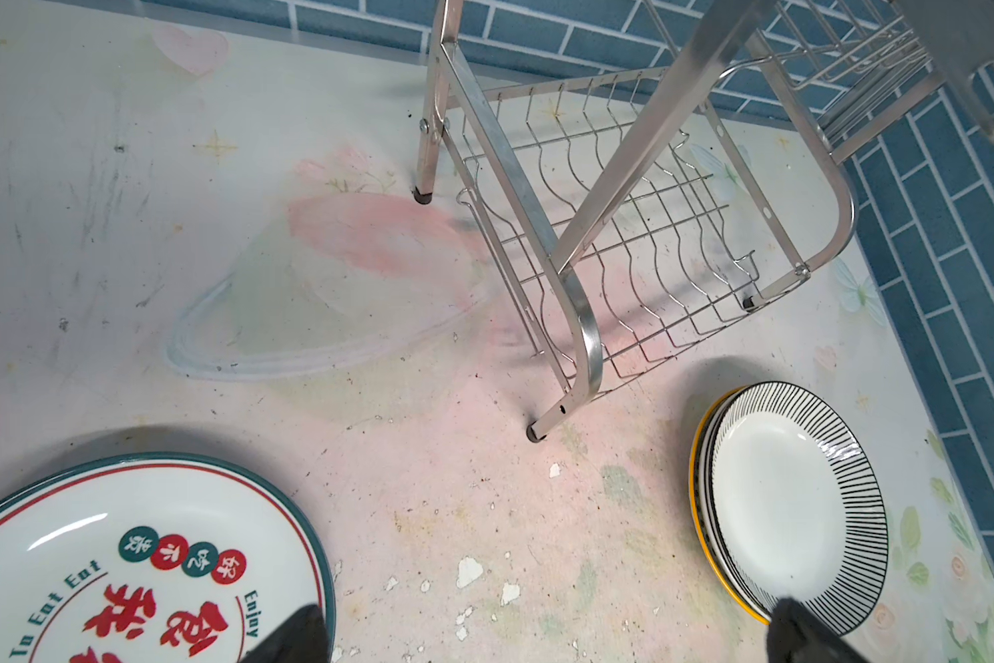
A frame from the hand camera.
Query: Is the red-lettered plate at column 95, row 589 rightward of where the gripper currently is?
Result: no
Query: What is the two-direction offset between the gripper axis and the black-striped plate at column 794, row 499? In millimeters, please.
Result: right by 237 millimeters, down by 224 millimeters
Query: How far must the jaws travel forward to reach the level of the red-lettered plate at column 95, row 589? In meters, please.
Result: roughly 0.106 meters
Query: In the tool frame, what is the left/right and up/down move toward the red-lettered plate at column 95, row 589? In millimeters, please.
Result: left by 253 millimeters, down by 134 millimeters
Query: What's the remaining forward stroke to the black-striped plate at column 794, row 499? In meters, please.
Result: roughly 0.262 meters
